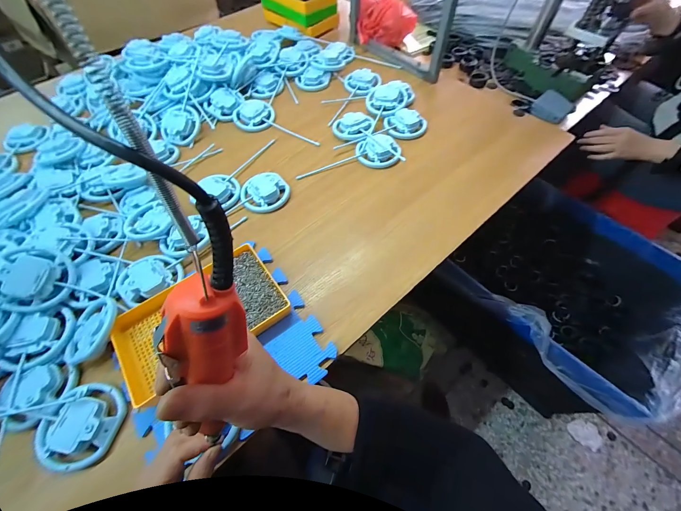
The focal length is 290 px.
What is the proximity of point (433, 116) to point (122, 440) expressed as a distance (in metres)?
0.917

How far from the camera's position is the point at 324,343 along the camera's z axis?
17.93 inches

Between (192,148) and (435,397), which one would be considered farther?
(435,397)

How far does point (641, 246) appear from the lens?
3.164ft

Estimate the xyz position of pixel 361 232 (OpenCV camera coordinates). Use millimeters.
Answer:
(43, -45, 583)

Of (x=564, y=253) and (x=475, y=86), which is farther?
(x=564, y=253)

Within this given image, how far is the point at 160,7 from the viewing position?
1.088m

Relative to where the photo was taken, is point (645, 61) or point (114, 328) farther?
point (645, 61)

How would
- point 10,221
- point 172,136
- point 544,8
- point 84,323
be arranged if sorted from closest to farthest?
point 84,323
point 10,221
point 172,136
point 544,8

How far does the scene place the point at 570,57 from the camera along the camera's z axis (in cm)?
79.1

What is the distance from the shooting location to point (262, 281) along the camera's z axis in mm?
484

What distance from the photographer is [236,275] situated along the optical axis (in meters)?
0.491

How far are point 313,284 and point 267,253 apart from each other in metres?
0.111

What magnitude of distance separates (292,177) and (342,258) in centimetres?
24.4

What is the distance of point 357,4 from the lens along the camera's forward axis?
2.915 feet

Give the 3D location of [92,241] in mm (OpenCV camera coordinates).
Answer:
(-466, -26, 538)

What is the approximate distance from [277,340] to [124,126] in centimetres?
71.5

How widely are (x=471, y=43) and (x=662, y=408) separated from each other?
46.38 inches

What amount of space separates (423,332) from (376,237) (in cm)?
61.0

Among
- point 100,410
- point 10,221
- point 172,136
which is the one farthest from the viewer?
point 172,136

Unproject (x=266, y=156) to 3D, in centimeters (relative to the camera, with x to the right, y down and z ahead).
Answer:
(-17.8, -23.9, 69.4)

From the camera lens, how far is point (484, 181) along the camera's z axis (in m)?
0.628

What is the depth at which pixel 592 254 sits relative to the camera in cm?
109.7
